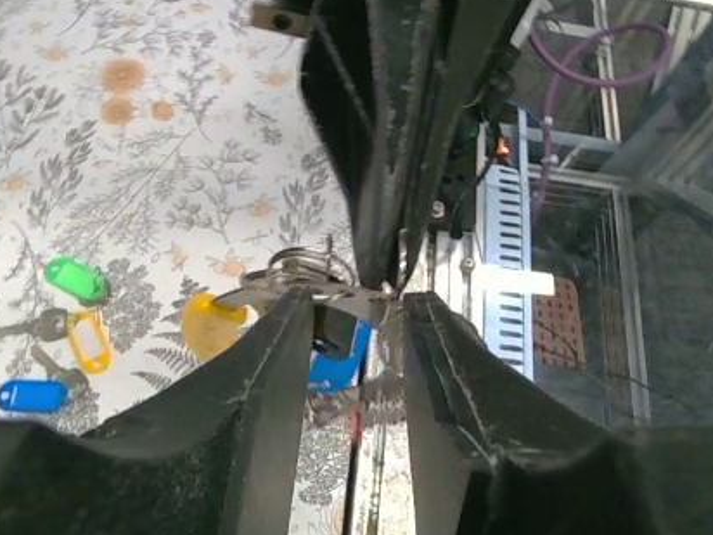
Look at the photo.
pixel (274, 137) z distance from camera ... 59.3 cm.
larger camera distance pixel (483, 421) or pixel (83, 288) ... Pixel (83, 288).
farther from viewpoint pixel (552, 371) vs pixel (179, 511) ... Pixel (552, 371).
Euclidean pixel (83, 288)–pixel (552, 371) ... 36.6 cm.
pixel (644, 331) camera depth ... 55.4 cm.
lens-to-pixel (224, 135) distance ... 58.8 cm.
